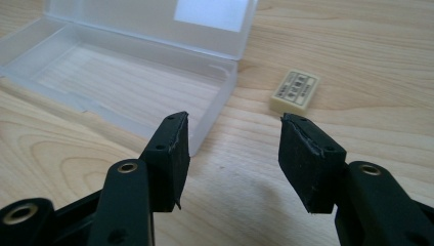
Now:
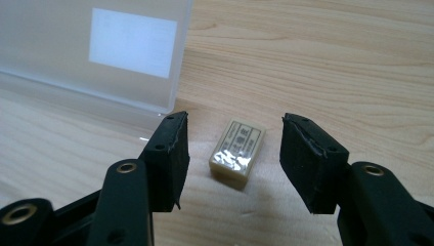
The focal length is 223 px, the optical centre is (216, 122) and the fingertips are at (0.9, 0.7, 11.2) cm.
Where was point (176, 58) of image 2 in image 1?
[248, 15]
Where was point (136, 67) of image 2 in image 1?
[213, 23]
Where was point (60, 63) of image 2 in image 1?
[151, 21]
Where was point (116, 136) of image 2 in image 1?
[190, 82]
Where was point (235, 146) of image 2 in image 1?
[293, 88]
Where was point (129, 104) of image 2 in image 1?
[205, 53]
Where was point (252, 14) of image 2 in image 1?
[305, 0]
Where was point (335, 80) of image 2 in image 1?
[385, 51]
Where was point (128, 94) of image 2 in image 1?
[204, 46]
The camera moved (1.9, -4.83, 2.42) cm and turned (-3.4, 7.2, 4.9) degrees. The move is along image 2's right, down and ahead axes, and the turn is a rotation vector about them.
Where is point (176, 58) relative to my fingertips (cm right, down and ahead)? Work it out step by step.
In image 1: (248, 15)
Lens distortion: small
Without the rotation = (248, 15) rotated by (3.4, -7.2, -4.9) degrees = (210, -2)
Parallax in y = -2 - 58 = -60 px
Pixels from centre = -2 - 122 = -124 px
Depth = (focal length * move down - pixels from centre * move ahead) / parallax = (223 * (-4.83) - (-124) * 2.42) / (-60) = (-1077.09 - (-300.08)) / (-60) = -777.01 / (-60) = 13.0 cm
Right of the camera = (x - centre x) * depth / focal length = (176 - 216) * 13.0 / 223 = -2.3 cm
Down from the camera = (y - centre y) * depth / focal length = (58 - 122) * 13.0 / 223 = -3.7 cm
Offset = (right, down, depth) - fingertips = (-2.3, -3.7, 13.0) - (0.9, 0.7, 11.2) = (-3.2, -4.4, 1.8) cm
Between the fingers? no
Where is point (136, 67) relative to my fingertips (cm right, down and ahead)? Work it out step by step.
In image 1: (213, 23)
Lens distortion: small
Without the rotation = (213, 23) rotated by (3.4, -7.2, -4.9) degrees = (175, 7)
Parallax in y = 7 - 67 = -60 px
Pixels from centre = 7 - 122 = -115 px
Depth = (focal length * move down - pixels from centre * move ahead) / parallax = (223 * (-4.83) - (-115) * 2.42) / (-60) = (-1077.09 - (-278.3)) / (-60) = -798.79 / (-60) = 13.3 cm
Right of the camera = (x - centre x) * depth / focal length = (136 - 216) * 13.3 / 223 = -4.8 cm
Down from the camera = (y - centre y) * depth / focal length = (67 - 122) * 13.3 / 223 = -3.3 cm
Offset = (right, down, depth) - fingertips = (-4.8, -3.3, 13.3) - (0.9, 0.7, 11.2) = (-5.7, -4.0, 2.1) cm
Between the fingers? no
